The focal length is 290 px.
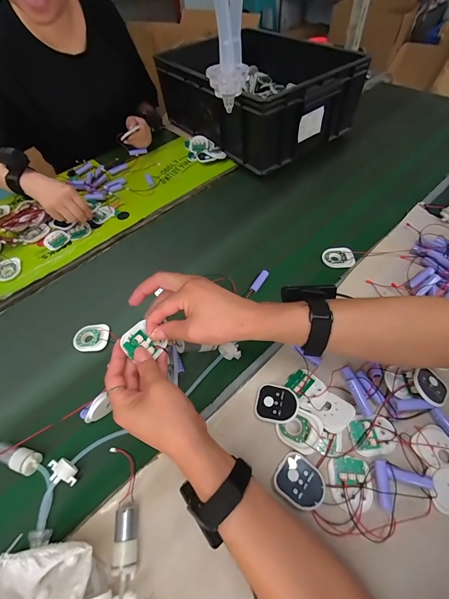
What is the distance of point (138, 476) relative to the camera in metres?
0.369

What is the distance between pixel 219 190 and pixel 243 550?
698mm

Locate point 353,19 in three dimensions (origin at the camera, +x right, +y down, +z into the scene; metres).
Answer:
(0.363, -0.790, 0.829)

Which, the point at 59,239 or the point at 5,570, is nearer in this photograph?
the point at 5,570

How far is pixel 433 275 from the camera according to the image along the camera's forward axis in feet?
1.656

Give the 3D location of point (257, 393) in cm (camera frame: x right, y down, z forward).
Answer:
(4.7, 13.4, 41.8)

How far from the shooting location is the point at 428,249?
0.533 m

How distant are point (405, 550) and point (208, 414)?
26.3 centimetres

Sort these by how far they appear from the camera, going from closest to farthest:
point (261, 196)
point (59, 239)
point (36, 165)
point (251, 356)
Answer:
point (251, 356)
point (59, 239)
point (261, 196)
point (36, 165)

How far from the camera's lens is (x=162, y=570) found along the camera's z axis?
32.4cm

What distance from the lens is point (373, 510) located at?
0.346 metres

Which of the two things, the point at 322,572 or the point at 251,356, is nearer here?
the point at 322,572

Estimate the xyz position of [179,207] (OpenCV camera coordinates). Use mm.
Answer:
(-108, -223, 711)

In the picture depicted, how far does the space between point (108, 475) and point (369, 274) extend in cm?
52.9

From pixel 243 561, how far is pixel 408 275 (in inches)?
19.78

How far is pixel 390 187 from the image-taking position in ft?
2.949

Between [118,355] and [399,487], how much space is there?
375 millimetres

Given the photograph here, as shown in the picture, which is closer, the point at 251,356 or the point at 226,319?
the point at 226,319

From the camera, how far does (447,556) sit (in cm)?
31.7

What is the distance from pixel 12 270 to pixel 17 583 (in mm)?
516

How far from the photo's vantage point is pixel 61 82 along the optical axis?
0.782m

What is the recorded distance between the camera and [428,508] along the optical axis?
0.342m

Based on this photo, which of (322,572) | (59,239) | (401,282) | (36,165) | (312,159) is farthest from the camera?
(36,165)
